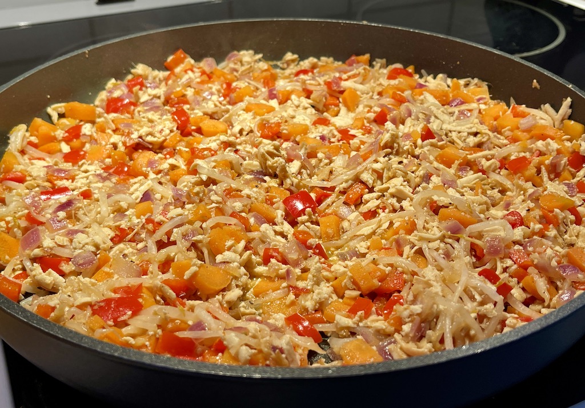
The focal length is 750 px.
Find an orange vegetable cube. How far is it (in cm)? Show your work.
Position in the image: (211, 279)
Opposite edges: (189, 280), (231, 278)
Apparent span = √((231 - 189)² + (280 - 278)²) = 42 px
Actual span ≈ 1.9 cm
Depth = focal length × actual span / apparent span = 750 × 1.9 / 42 = 33.9 cm
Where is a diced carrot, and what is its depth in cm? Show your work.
Position in the image: (359, 353)
Opposite edges: (339, 350), (383, 359)
Apparent span = √((383 - 339)² + (359 - 350)²) = 45 px
Actual span ≈ 1.9 cm
Depth = focal length × actual span / apparent span = 750 × 1.9 / 45 = 31.7 cm
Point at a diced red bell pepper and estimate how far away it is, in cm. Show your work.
Position in the image: (119, 306)
Opposite edges: (93, 314), (139, 299)
Apparent span = √((139 - 93)² + (314 - 299)²) = 48 px
Actual span ≈ 2.1 cm
Depth = focal length × actual span / apparent span = 750 × 2.1 / 48 = 32.8 cm
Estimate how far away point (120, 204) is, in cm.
38.9
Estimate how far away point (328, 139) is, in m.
0.438
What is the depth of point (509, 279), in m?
0.343
